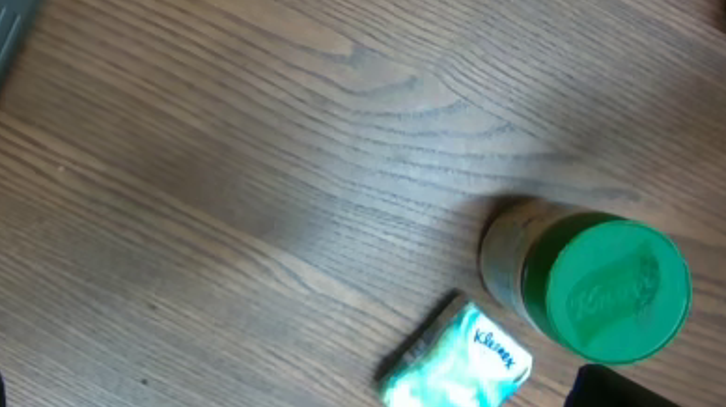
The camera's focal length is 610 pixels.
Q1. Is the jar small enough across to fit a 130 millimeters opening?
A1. yes

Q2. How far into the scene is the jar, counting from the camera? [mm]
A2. 263

